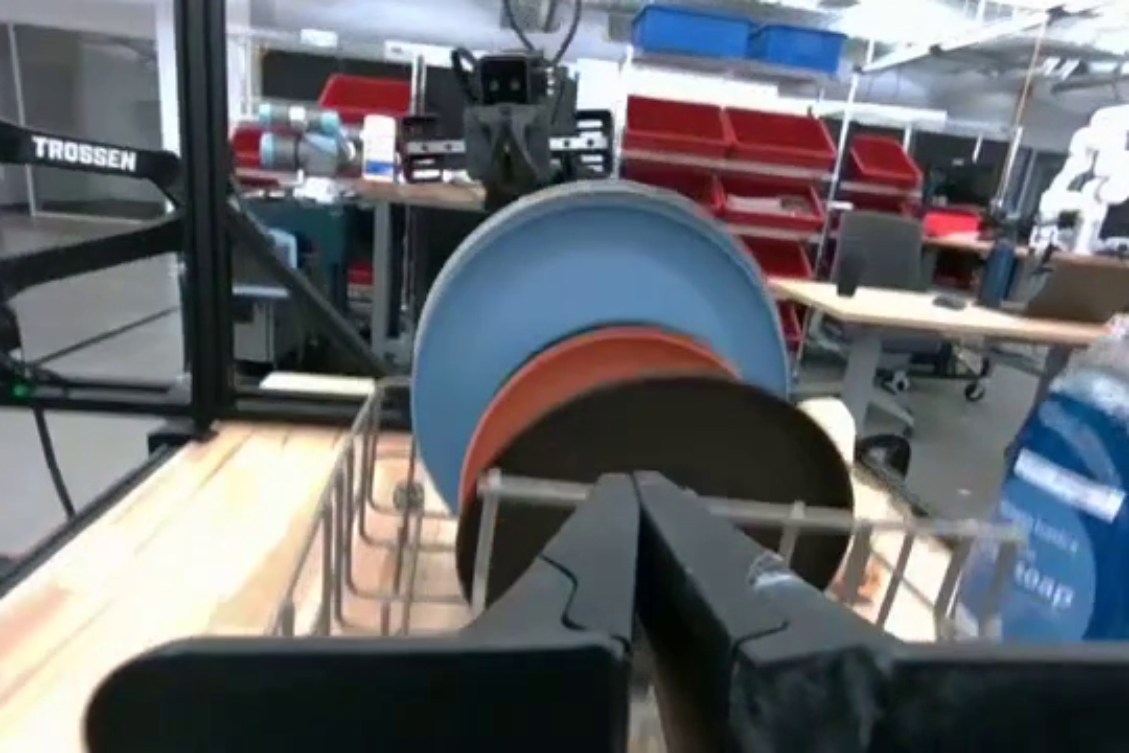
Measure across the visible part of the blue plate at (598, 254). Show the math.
Physical size ≈ 25.6 cm
Edge pixels: (412, 378), (752, 261)
Size in pixels = √((752 - 412)² + (378 - 261)²) = 360 px
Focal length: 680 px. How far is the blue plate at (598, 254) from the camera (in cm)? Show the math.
Distance from the camera = focal length · physical size / size in pixels = 680 · 25.6 / 360 = 48.4 cm
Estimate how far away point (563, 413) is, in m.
0.300
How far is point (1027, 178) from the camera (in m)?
4.101
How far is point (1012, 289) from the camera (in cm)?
266.9
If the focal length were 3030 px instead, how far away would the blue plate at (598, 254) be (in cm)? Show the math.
Distance from the camera = focal length · physical size / size in pixels = 3030 · 25.6 / 360 = 215.5 cm
